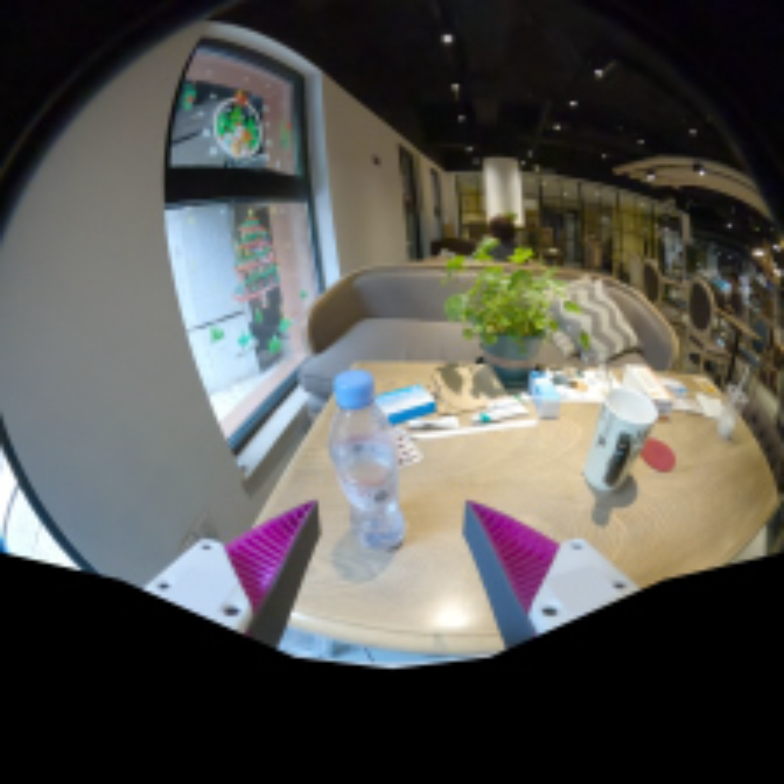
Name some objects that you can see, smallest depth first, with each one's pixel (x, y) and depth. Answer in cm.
- clear plastic water bottle: [362, 439]; 24.8 cm
- white patterned mug: [628, 418]; 34.3 cm
- pill blister pack: [407, 449]; 48.7 cm
- blue and white box: [544, 393]; 52.2 cm
- potted green plant: [509, 309]; 54.0 cm
- blue and white box: [400, 404]; 55.9 cm
- gray zigzag pillow: [614, 337]; 115.2 cm
- gray sofa: [376, 313]; 168.0 cm

